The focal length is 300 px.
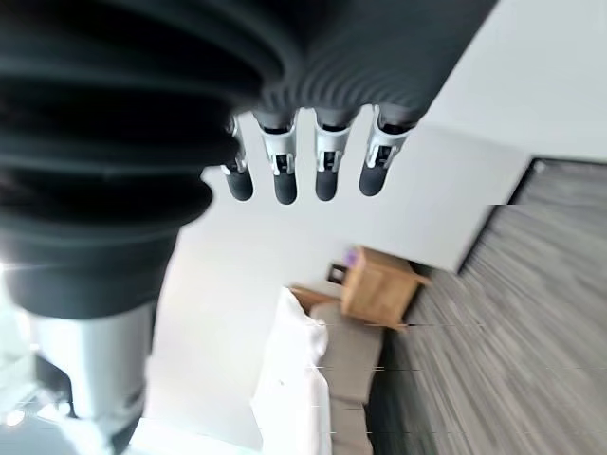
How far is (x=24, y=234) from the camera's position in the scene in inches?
2.39

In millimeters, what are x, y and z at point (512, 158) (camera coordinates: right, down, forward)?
(760, -283, 1022)

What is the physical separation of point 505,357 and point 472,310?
8.41 inches

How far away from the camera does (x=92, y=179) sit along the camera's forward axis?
0.06 m

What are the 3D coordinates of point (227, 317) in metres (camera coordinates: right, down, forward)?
(-0.385, 0.467, 1.859)

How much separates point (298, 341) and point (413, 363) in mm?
535

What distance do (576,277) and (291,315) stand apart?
1132mm

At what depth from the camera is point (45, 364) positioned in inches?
3.90

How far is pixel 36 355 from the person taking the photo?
9.8cm

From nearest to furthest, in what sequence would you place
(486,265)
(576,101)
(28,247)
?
(28,247) < (576,101) < (486,265)

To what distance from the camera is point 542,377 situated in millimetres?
752

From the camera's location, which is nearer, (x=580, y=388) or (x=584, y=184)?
(x=580, y=388)

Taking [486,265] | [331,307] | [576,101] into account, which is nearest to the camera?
[576,101]

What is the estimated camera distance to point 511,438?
778 millimetres

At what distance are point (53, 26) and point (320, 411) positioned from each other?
48.53 inches

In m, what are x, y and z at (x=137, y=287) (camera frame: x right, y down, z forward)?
(-0.042, 0.013, 0.083)

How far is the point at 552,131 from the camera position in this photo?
72.8 cm

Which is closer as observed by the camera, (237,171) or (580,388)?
(237,171)

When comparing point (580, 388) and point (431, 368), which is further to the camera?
point (431, 368)

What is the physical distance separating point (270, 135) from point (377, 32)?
0.08m

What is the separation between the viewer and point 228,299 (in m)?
1.81

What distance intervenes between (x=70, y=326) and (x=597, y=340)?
0.95 meters

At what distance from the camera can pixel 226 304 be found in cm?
182.8
